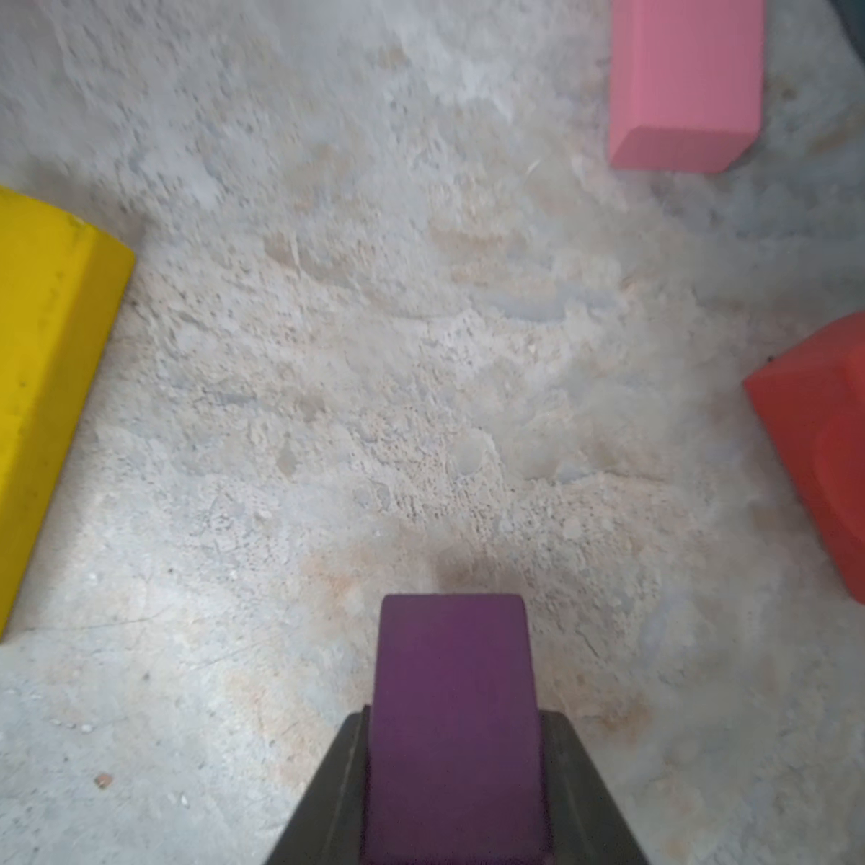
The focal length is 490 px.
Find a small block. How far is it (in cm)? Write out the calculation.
Position in the image: (685, 46)
Edge pixels: (610, 82), (762, 87)
Apparent span = √((762 - 610)² + (87 - 82)²) = 152 px
Real span ≈ 3.2 cm
Depth = focal length × real span / apparent span = 490 × 3.2 / 152 = 10.3 cm
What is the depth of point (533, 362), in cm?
11.8
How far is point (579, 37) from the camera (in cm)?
11.8
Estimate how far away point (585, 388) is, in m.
0.119
